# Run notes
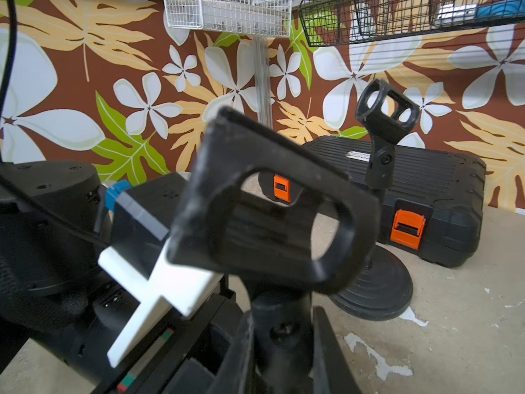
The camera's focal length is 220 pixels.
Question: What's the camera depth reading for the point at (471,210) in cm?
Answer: 25.5 centimetres

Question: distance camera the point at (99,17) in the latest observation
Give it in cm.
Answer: 46.1 centimetres

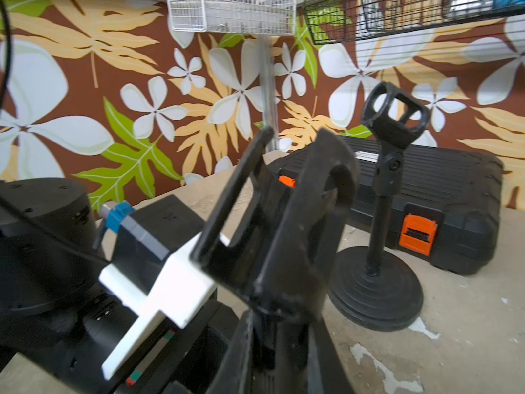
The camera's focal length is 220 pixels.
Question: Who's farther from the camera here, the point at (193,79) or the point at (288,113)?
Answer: the point at (288,113)

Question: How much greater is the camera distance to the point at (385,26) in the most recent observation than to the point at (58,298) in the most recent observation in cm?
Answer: 30.6 centimetres

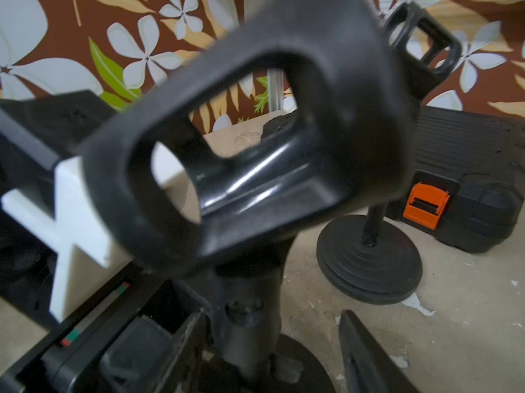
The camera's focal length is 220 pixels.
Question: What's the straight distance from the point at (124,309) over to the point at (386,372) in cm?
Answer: 10.7 centimetres

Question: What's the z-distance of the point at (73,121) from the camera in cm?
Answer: 6.7 centimetres

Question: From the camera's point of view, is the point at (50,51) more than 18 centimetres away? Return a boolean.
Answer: true

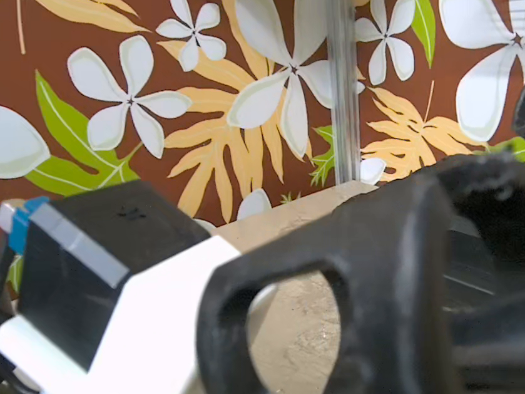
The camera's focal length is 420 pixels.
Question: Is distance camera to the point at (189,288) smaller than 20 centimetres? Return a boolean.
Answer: true

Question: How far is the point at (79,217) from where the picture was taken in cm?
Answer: 9.4 centimetres

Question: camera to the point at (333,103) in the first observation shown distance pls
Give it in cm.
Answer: 60.4 centimetres

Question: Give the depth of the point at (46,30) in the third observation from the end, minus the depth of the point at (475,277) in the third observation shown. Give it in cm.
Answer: 18.3 centimetres

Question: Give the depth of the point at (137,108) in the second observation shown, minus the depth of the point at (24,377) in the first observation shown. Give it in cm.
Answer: 30.5 centimetres

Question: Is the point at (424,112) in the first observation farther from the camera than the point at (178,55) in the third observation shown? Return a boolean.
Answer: false

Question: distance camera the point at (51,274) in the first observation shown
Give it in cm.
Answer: 13.2 centimetres

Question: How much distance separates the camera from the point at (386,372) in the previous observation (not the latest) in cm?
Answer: 6.2 centimetres

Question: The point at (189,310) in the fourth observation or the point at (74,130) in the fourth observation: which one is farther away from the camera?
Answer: the point at (74,130) in the fourth observation

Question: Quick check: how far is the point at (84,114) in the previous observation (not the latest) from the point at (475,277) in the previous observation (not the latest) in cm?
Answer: 34.0 centimetres

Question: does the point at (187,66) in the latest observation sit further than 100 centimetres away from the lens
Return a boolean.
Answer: false

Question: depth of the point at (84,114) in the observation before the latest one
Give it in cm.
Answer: 7.1 centimetres

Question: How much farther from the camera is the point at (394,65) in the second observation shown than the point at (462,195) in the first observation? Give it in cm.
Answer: 18.6 centimetres

